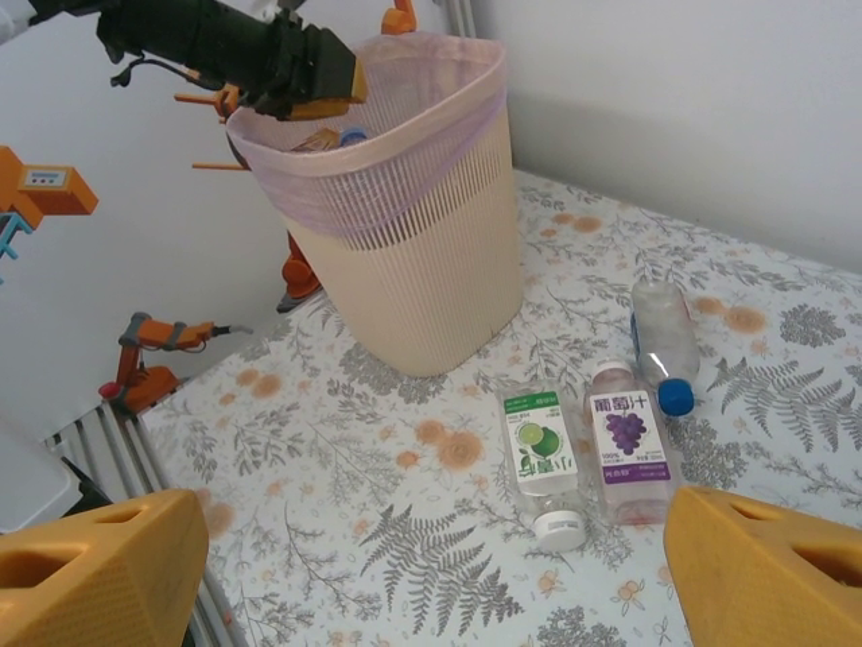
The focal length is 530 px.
1. The blue-cap bottle at pixel (663,337) lands on which side, right or left, if the image is flipped top-to-bottom?
Right.
2. In a top-to-bottom list of what's in the photo, would the blue-cap bottle at pixel (663,337) be placed ahead of the lime-label bottle at pixel (539,452)?
Yes.
3. If you kept only the pixel columns with index below width / 2, would the blue-cap bottle at pixel (663,337) still be visible?
No.
4. Reading the photo as a north-up map, which of the blue-cap bottle at pixel (663,337) or the lime-label bottle at pixel (539,452) would you reach first when walking in from its southern edge?
The lime-label bottle.
